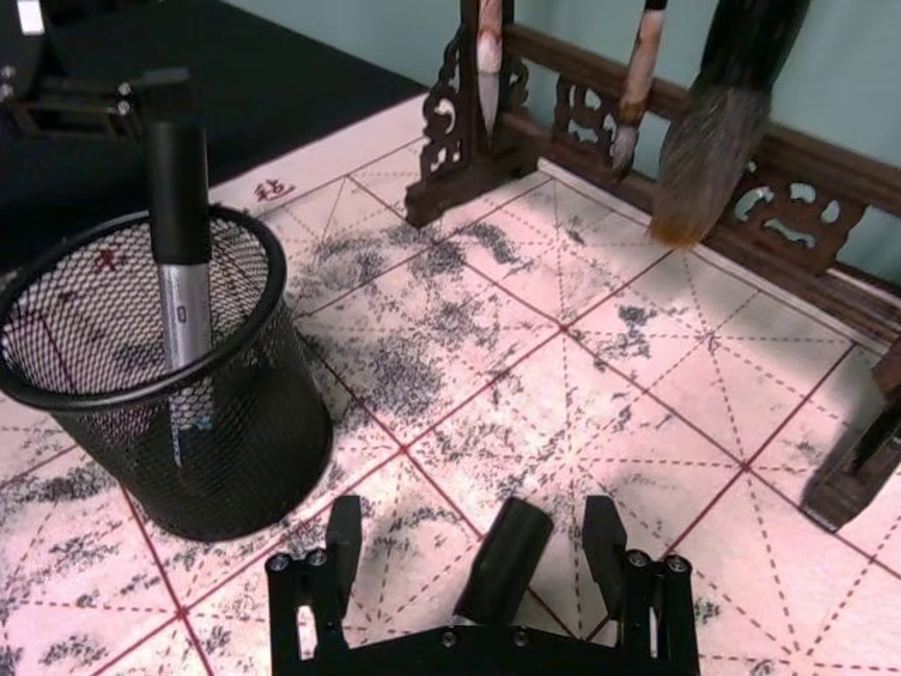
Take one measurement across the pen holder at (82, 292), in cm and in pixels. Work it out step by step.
Physical size ≈ 12.3 cm
Edge pixels: (113, 221), (204, 540)
Size in pixels = √((204 − 113)² + (540 − 221)²) = 332 px
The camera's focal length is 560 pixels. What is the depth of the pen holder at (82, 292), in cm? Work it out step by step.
Depth = focal length × physical size ÷ size in pixels = 560 × 12.3 ÷ 332 = 20.7 cm
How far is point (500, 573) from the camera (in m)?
0.186
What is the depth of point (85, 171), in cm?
39.6
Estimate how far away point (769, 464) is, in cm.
22.6
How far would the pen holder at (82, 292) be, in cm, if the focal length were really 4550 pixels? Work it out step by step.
Depth = focal length × physical size ÷ size in pixels = 4550 × 12.3 ÷ 332 = 168.6 cm
